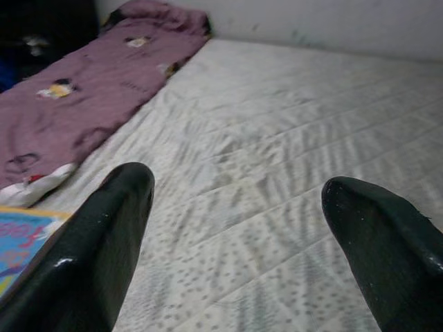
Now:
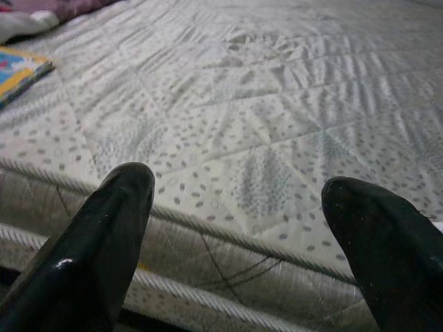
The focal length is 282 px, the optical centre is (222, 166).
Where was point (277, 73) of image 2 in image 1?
[262, 187]
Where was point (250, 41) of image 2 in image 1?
[237, 147]
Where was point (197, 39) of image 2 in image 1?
[191, 158]
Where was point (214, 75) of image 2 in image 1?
[208, 202]
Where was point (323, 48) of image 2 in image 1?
[302, 143]
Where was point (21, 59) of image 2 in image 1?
[50, 220]
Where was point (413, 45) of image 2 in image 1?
[385, 116]
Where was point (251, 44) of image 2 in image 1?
[238, 152]
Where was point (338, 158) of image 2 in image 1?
[317, 282]
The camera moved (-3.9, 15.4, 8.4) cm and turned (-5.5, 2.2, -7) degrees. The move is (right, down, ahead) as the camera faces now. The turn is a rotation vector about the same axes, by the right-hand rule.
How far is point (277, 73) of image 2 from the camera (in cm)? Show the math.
Same point in image 1: (262, 187)
Lens distortion: small
With the camera's turn undone = (262, 187) rotated by (5.5, -2.2, 7) degrees = (250, 164)
Parallax in y = 164 − 73 = 91 px
Pixels from centre = 164 − 166 = -2 px
Depth = (focal length × move down − pixels from centre × move ahead) / parallax = (282 × 15.4 − (-2) × 8.4) / 91 = (4342.8 − (-16.8)) / 91 = 4359.6 / 91 = 47.9 cm
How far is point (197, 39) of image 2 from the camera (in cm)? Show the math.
Same point in image 1: (191, 158)
Lens distortion: small
With the camera's turn undone = (191, 158) rotated by (5.5, -2.2, 7) degrees = (183, 126)
Parallax in y = 126 − 39 = 87 px
Pixels from centre = 126 − 166 = -40 px
Depth = (focal length × move down − pixels from centre × move ahead) / parallax = (282 × 15.4 − (-40) × 8.4) / 87 = (4342.8 − (-336)) / 87 = 4678.8 / 87 = 53.8 cm
